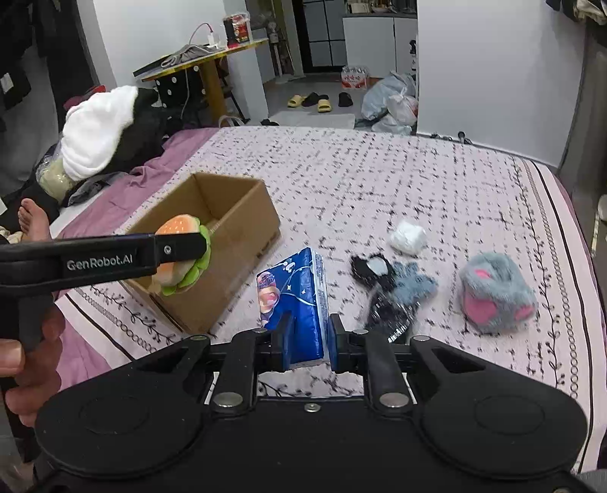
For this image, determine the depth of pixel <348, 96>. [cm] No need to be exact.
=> It's about 203 cm away.
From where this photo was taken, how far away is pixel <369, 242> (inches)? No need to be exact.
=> It's roughly 16 in from the lens.
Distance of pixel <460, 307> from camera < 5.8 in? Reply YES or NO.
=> NO.
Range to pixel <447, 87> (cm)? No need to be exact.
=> Around 118 cm.
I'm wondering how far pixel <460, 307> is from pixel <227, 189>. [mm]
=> My estimate is 356 mm.
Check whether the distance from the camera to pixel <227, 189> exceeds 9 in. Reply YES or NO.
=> YES.
